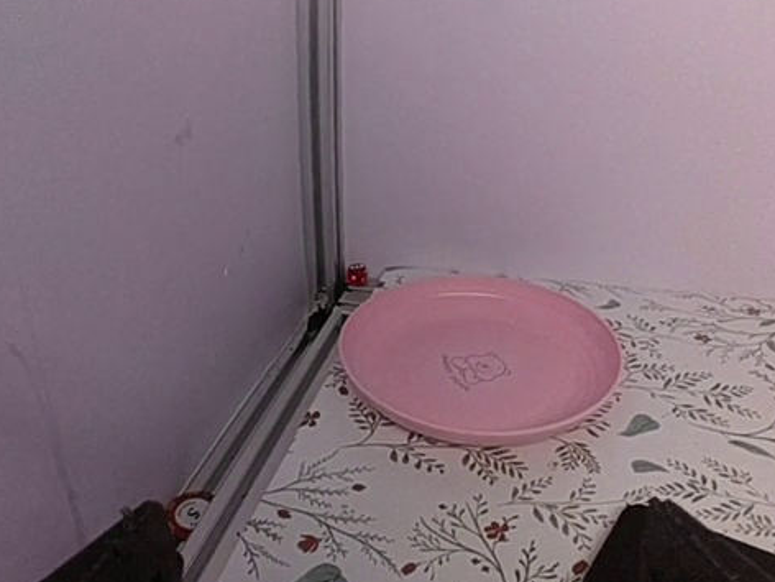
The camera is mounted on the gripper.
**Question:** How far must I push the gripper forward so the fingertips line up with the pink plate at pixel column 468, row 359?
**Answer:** 27.0 centimetres.

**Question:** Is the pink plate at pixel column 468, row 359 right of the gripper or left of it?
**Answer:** Right.

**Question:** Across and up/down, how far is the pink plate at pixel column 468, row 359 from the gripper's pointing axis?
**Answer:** Right 4.4 centimetres and down 15.3 centimetres.

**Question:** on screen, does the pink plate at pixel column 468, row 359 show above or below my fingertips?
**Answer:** Above.

